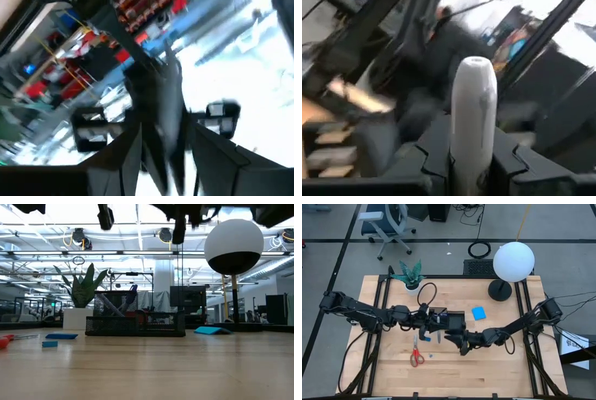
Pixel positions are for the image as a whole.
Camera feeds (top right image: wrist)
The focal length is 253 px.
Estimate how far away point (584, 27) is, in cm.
357.4
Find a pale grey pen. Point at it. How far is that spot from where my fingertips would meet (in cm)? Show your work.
Where the fingertips would meet: at (456, 121), depth ≈ 11.0 cm
Pale grey pen: at (472, 102), depth ≈ 6.5 cm
Ahead = object depth - fingertip depth = 6.5 - 11.0 = -4.5 cm
Right of the fingertips ≈ 0.0 cm
Down from the fingertips ≈ -1.2 cm
Total distance = √(ahead² + right² + down²) = √((-4.5)² + 0.0² + (-1.2)²) = 4.7 cm
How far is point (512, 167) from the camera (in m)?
0.061
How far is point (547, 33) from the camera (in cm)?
58.6
